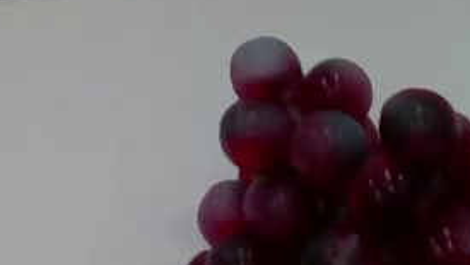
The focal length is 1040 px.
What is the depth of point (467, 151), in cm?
22.6
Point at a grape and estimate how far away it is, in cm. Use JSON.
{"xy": [264, 65], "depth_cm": 24.2}
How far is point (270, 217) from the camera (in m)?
0.232
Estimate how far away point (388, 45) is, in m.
0.392
